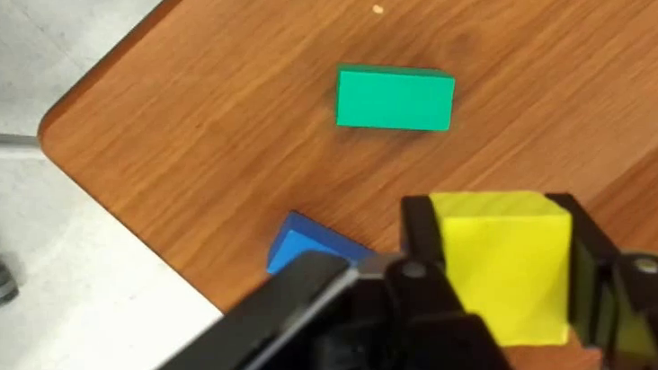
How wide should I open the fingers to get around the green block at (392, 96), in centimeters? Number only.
3.1
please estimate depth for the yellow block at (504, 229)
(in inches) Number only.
5.7
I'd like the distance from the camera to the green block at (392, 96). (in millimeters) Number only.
340
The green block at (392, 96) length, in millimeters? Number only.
59
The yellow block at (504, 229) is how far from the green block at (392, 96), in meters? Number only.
0.202
